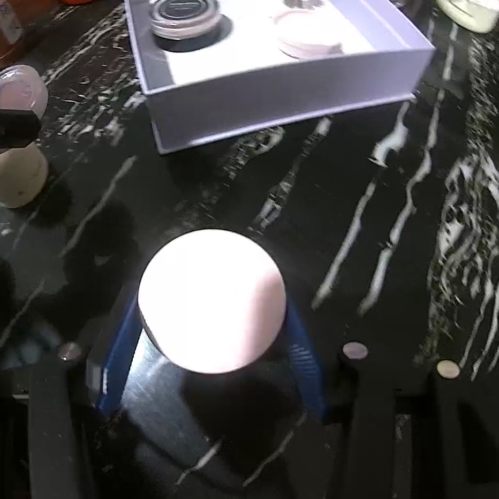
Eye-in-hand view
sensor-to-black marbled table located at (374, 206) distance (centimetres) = 20.5
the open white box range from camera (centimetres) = 21.8
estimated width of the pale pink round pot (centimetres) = 5.0
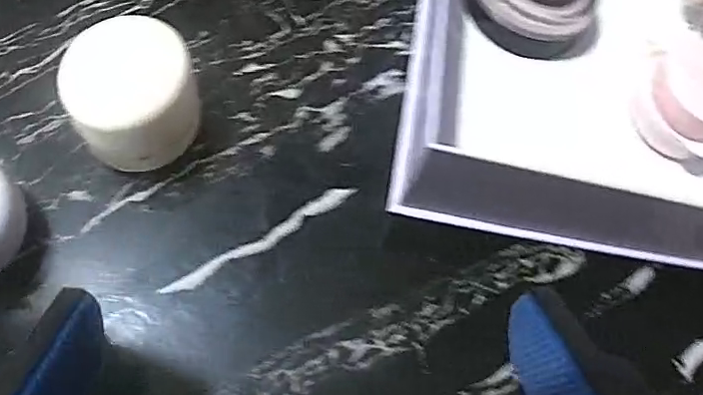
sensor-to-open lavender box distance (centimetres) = 30.8
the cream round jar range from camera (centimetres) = 22.5
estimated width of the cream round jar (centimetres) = 5.3
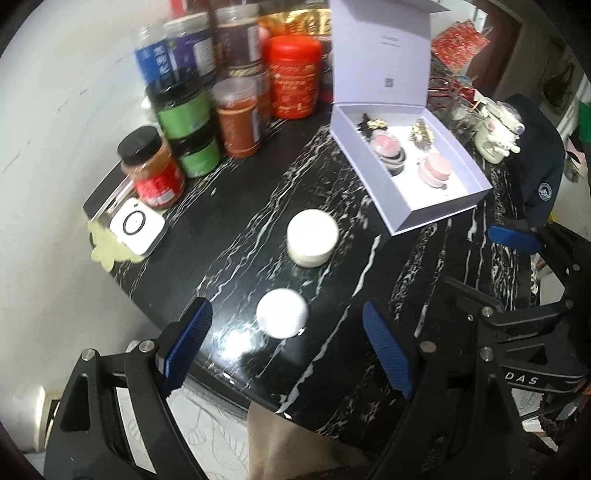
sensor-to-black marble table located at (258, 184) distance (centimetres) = 32.2
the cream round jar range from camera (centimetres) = 23.1
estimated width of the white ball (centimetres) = 4.9
